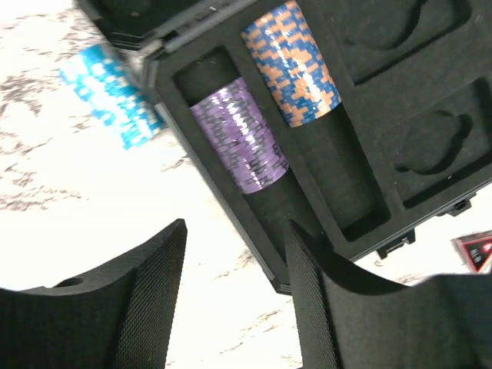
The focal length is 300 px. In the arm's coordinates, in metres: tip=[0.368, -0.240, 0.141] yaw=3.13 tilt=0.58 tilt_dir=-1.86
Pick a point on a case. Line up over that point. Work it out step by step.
Case: pixel (398, 157)
Going straight down, the gripper lands at: (221, 184)
Gap right in the picture: about 0.146 m
Gap up in the picture: about 0.012 m
Picture right, in the arm's axes = (cos(yaw), sin(yaw)) = (cos(3.13), sin(3.13)) = (-1.000, 0.012)
Picture up, in the arm's axes = (-sin(yaw), cos(yaw)) = (-0.012, -1.000)
Move = gap right * picture right + gap up * picture up = 0.146 * (-1.000, 0.012) + 0.012 * (-0.012, -1.000) = (-0.146, -0.010) m
New position = tip + move = (0.368, -0.240) + (-0.146, -0.010) = (0.222, -0.250) m
Length of the move = sqrt((-0.146)^2 + (-0.010)^2) = 0.146 m
Already lined up (within 0.02 m)? 0.146 >= 0.02, so no
